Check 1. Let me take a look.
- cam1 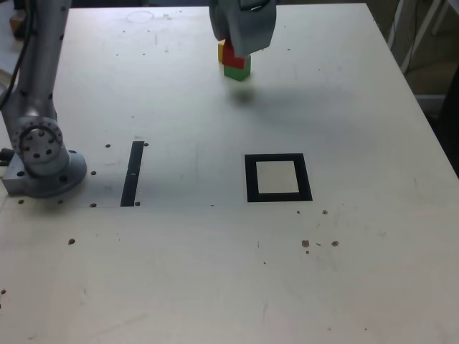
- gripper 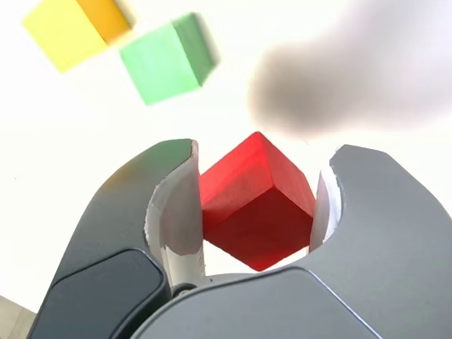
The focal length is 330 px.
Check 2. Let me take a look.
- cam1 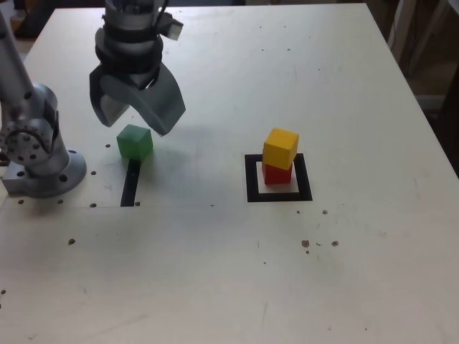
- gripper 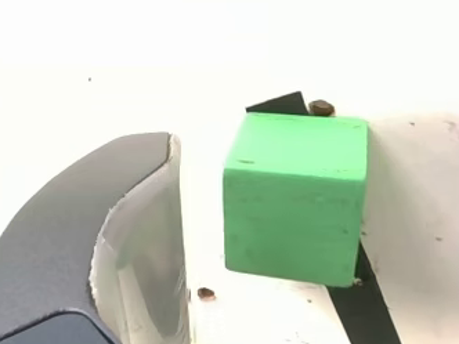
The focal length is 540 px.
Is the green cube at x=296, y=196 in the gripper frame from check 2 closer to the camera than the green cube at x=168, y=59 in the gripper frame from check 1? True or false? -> True
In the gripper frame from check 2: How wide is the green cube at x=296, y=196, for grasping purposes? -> Approx. 4 cm
